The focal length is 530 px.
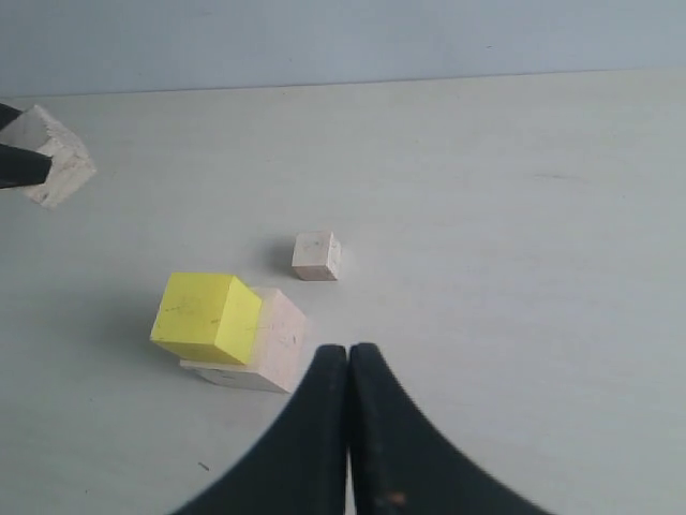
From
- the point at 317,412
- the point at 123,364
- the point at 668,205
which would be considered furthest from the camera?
the point at 123,364

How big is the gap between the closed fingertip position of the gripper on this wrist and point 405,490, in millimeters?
55

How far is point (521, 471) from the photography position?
0.427m

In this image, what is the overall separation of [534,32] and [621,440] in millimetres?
406

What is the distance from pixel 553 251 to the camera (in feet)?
1.664

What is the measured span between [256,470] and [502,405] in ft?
1.400

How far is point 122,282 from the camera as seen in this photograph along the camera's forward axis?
65.3 cm

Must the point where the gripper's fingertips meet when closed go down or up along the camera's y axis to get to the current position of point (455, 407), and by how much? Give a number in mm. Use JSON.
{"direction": "down", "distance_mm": 115}

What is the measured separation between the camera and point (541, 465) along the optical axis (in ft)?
1.395

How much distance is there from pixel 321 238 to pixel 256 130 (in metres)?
0.239

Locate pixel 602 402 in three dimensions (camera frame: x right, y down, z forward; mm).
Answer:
(213, 135, 434)

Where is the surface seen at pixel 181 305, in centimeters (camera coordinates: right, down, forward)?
(-13.0, 5.5, 43.1)

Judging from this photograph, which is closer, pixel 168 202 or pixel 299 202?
pixel 299 202

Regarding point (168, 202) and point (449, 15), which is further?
point (168, 202)

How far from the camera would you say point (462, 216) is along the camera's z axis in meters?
0.555

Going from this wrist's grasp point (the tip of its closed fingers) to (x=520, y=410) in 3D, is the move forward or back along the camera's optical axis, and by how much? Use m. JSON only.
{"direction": "forward", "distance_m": 0.329}

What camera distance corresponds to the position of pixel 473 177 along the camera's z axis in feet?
1.880

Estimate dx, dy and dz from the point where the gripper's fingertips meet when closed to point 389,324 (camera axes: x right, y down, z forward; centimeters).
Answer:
(4.6, 5.2, 40.1)

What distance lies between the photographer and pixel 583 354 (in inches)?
17.93

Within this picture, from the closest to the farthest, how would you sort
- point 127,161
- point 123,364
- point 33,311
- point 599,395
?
1. point 599,395
2. point 123,364
3. point 33,311
4. point 127,161

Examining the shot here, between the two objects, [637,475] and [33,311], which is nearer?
[637,475]

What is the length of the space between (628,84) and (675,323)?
26.9 centimetres

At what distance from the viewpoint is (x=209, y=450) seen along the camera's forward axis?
516mm

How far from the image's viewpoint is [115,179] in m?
0.749

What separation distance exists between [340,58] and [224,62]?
169 millimetres

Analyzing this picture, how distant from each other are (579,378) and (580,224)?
0.148 meters

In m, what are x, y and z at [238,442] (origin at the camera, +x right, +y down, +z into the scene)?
(-0.099, 0.197, 0.510)
